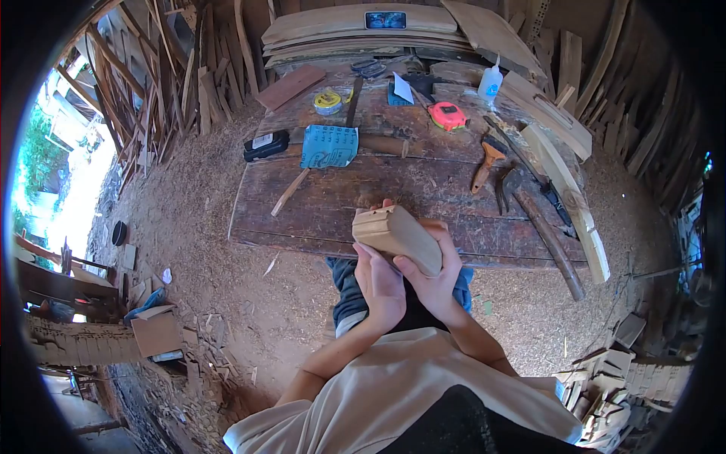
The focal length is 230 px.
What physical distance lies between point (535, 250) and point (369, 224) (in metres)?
0.343

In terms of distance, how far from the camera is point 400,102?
46.0 cm

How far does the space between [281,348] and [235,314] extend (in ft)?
1.189

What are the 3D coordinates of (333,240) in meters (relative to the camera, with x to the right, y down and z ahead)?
(-0.055, 0.016, 0.386)

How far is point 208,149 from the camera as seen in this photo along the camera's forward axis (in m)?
1.515

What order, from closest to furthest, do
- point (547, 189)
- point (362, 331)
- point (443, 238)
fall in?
point (443, 238) < point (362, 331) < point (547, 189)

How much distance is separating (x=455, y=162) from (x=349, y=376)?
412 mm

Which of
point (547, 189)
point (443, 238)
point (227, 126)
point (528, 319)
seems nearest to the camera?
point (443, 238)

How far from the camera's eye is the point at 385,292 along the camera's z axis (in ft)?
0.827

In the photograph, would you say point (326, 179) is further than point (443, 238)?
Yes

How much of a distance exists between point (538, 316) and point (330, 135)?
4.986ft

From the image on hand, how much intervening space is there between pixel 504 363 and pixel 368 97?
2.066 feet

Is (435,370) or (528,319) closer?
(435,370)

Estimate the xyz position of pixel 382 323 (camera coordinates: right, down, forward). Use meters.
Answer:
(0.021, 0.123, 0.291)

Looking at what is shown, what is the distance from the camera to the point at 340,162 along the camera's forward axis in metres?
0.398

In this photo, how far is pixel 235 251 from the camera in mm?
1292

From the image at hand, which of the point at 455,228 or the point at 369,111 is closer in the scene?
the point at 455,228

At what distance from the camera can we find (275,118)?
469 millimetres

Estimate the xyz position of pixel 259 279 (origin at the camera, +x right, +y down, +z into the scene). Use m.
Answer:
(-0.629, 0.287, 1.245)

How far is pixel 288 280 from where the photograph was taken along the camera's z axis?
1.255 meters

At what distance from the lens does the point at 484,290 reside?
46.16 inches

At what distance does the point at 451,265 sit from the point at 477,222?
0.522ft

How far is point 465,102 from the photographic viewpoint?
457mm
